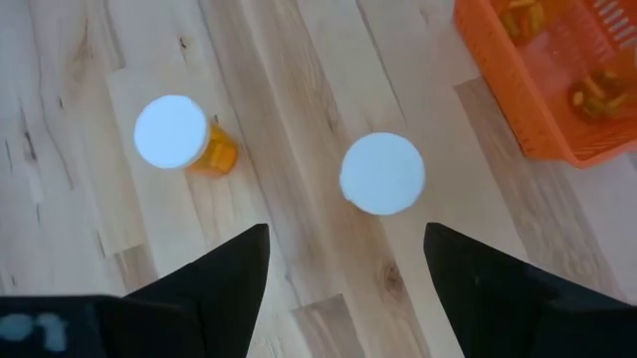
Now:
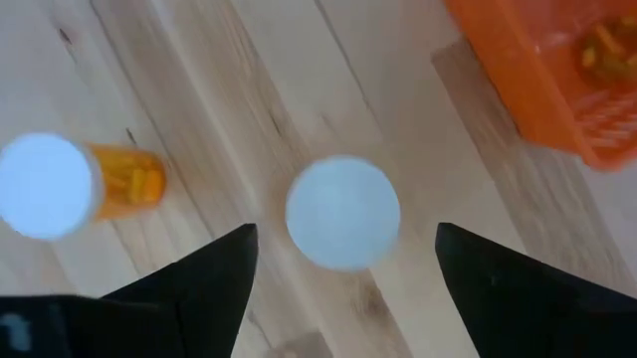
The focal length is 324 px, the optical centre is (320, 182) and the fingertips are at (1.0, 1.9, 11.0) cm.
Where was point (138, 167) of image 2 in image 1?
[220, 142]
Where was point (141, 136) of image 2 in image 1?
[225, 122]
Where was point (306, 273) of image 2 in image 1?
[338, 245]
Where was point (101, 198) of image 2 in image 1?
[205, 147]
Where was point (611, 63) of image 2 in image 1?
[596, 104]
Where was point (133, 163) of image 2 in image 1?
[217, 138]
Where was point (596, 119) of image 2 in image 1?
[583, 142]
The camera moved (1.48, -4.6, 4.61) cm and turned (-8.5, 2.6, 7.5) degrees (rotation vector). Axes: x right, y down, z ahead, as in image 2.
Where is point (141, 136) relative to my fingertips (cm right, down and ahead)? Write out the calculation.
In image 1: (225, 122)
Lens distortion: small
Corrected for the turn = (225, 122) rotated by (8.5, -2.6, -7.5) degrees = (194, 84)
Shift in x = 194 − 141 = 53 px
Pixels from centre = 194 − 320 = -126 px
Depth = (focal length × move right − pixels from centre × move ahead) / shift = (324 × 1.48 − (-126) × 4.61) / 53 = (479.52 − (-580.86)) / 53 = 1060.38 / 53 = 20.0 cm
Right of the camera ≈ -11.2 cm
Down from the camera ≈ -2.8 cm
From the fingertips = (right, down, depth) − fingertips = (-11.2, -2.8, 20.0) − (1.0, 1.9, 11.0) = (-12.2, -4.7, 9.0) cm
If I closed now, would that point be between the fingertips? no
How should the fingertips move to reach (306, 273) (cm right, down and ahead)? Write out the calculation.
In image 1: (338, 245)
Lens distortion: small
Corrected for the turn = (338, 245) rotated by (8.5, -2.6, -7.5) degrees = (328, 194)
Shift in y = 194 − 273 = -79 px
Pixels from centre = 194 − 182 = 12 px
Depth = (focal length × move down − pixels from centre × move ahead) / shift = (324 × (-4.6) − 12 × 4.61) / (-79) = (-1490.4 − 55.32) / (-79) = -1545.72 / (-79) = 19.6 cm
Right of the camera = (x − centre x) × depth / focal length = (306 − 320) × 19.6 / 324 = -0.8 cm
Down from the camera = (y − centre y) × depth / focal length = (273 − 182) × 19.6 / 324 = 5.5 cm
From the fingertips = (right, down, depth) − fingertips = (-0.8, 5.5, 19.6) − (1.0, 1.9, 11.0) = (-1.8, 3.6, 8.6) cm
If I closed now, would that point be between the fingertips? no
